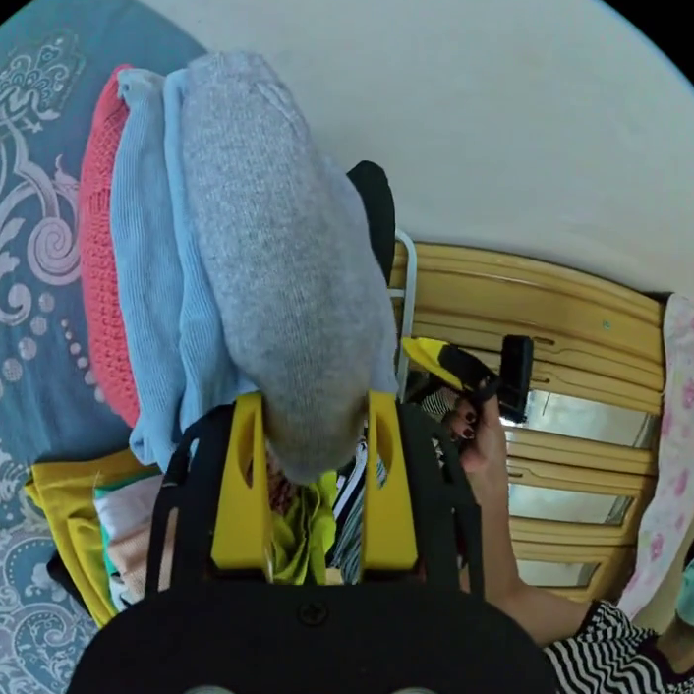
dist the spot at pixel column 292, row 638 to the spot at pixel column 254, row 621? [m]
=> 0.008 m.
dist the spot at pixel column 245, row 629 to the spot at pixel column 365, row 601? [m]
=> 0.025 m.
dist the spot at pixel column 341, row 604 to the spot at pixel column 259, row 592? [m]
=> 0.018 m.
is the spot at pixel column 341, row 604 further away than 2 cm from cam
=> Yes.
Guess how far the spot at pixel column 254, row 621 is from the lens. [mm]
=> 33 mm.
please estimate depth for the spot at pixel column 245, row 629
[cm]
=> 3.1 cm.
